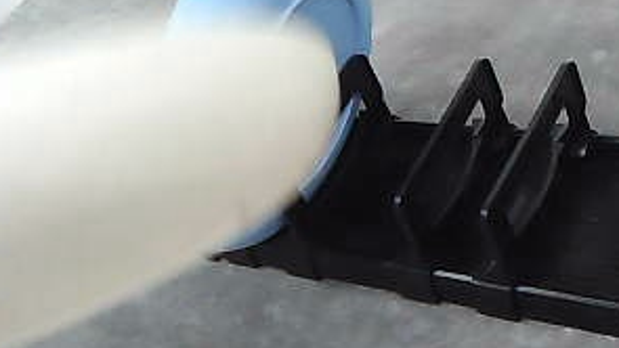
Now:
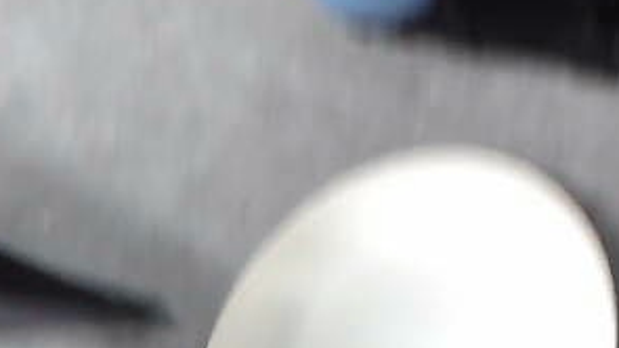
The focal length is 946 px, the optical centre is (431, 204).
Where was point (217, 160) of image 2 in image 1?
out of view
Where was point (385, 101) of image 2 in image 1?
[230, 318]
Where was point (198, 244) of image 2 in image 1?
out of view
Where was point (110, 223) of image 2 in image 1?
out of view
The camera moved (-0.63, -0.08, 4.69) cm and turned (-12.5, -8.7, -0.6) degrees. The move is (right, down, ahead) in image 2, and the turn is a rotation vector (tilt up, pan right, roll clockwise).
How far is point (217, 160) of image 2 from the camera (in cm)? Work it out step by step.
In image 1: out of view, so can't triangulate
Depth by eye ≈ 55.5 cm
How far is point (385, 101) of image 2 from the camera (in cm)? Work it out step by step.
In image 1: (230, 318)
Lens distortion: small
Corrected for the turn = (230, 318) rotated by (12.5, 8.7, 0.6) degrees = (377, 109)
Shift in x = 377 - 385 = -8 px, too small to triangulate
Depth by eye ≈ 51.3 cm
